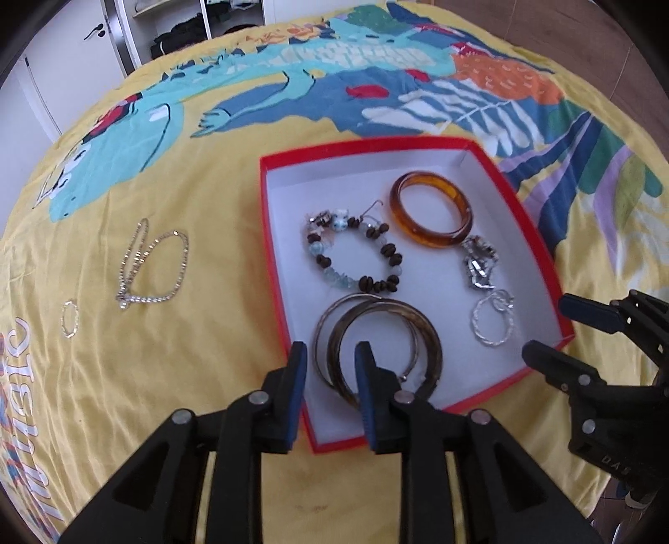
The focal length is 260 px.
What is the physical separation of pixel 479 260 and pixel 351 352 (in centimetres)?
12.5

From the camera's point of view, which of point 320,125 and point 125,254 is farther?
point 320,125

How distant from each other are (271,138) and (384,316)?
21.3 centimetres

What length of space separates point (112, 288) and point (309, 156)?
214mm

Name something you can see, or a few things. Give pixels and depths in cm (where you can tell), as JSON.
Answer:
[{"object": "amber bangle", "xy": [431, 211]}, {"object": "yellow cloth", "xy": [188, 356], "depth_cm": 15.6}, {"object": "small ring", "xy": [69, 319]}, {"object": "box", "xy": [418, 144], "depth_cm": 19.8}, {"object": "chain", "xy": [153, 268]}]

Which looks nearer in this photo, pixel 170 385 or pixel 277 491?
pixel 277 491

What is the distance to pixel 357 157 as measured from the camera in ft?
0.652

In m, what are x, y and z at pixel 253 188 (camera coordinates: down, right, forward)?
(-0.083, -0.069, 0.209)

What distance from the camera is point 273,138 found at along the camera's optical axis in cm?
23.6

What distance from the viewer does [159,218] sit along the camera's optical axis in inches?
7.92

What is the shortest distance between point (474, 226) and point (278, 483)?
249 mm

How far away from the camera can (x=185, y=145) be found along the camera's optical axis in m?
0.246

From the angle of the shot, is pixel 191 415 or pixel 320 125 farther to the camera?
pixel 320 125

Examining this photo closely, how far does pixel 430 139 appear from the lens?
0.638ft

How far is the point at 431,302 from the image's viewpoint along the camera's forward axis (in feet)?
0.567

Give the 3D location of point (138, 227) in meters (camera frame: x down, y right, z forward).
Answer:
(-0.055, -0.191, 0.198)

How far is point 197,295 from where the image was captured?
0.173 meters

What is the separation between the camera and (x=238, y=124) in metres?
0.255
